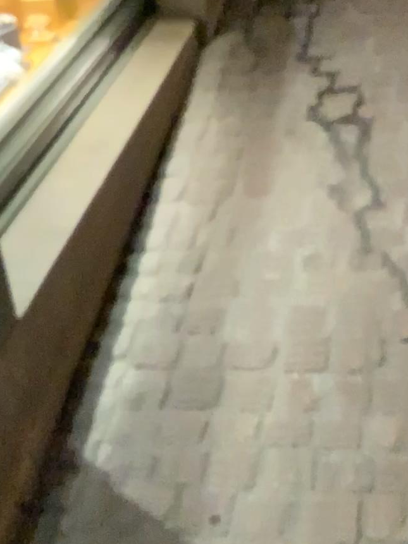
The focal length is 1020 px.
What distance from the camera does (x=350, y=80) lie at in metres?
2.96

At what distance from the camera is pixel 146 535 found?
1624 mm

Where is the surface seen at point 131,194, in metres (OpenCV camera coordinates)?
(-0.17, -0.18, 2.50)

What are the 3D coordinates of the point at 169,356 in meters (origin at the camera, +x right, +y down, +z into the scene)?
(-0.07, 0.16, 2.01)

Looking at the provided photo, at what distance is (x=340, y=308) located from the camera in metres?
2.07

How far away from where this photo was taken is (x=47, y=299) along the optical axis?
1872 millimetres

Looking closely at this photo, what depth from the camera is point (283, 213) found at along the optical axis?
240cm

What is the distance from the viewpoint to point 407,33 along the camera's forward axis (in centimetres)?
320

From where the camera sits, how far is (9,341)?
1.67 meters

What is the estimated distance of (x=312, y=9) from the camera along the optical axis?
343 cm

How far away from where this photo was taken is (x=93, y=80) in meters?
2.74
